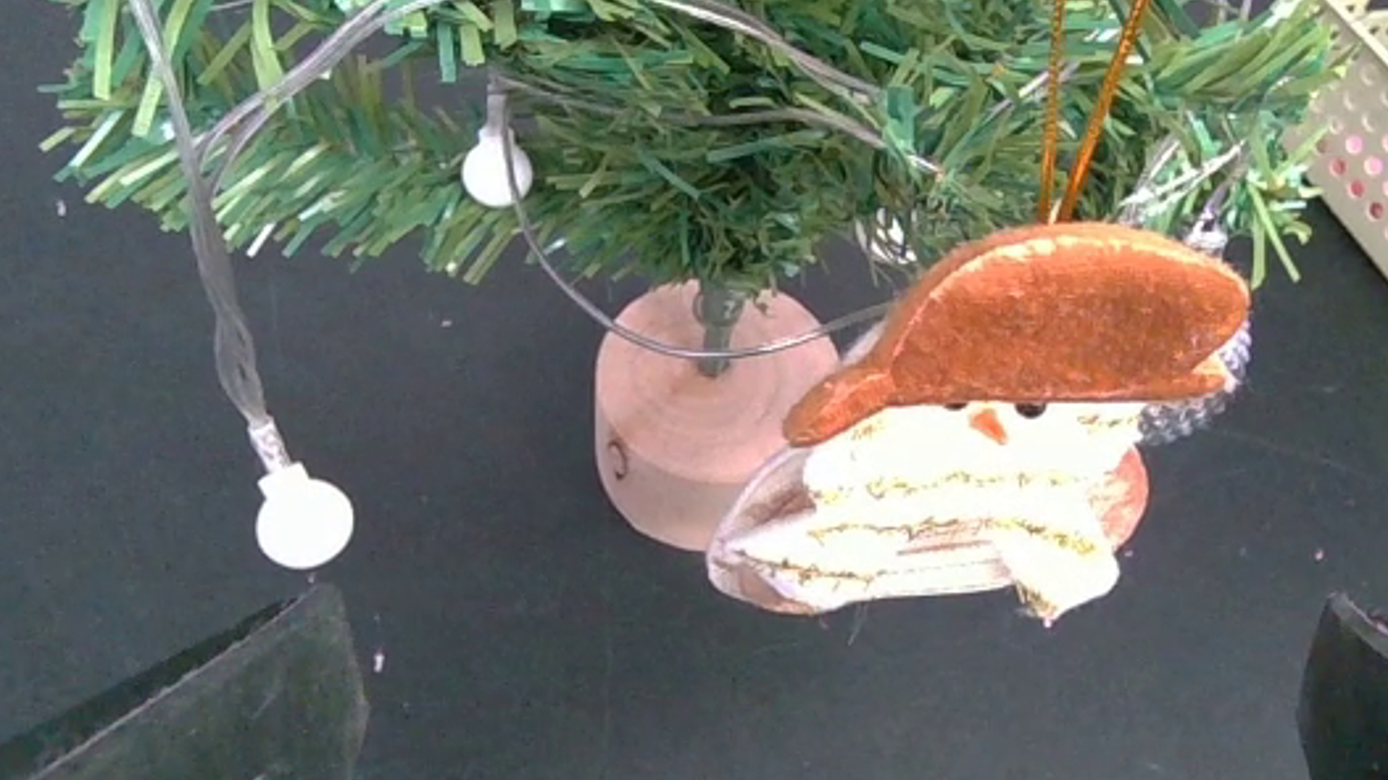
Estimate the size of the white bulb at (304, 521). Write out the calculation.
True size ≈ 1.7 cm
Opposite edges: (304, 470), (304, 567)
Size in the image = 567 - 470 = 97 px
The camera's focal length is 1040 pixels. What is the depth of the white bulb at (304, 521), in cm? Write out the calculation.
Depth = focal length · true size / size in the image = 1040 · 1.7 / 97 = 18.2 cm
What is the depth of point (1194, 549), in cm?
38.6
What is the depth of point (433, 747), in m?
0.300
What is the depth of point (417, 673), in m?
0.312
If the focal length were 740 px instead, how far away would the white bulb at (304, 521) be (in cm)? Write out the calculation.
Depth = focal length · true size / size in the image = 740 · 1.7 / 97 = 13.0 cm
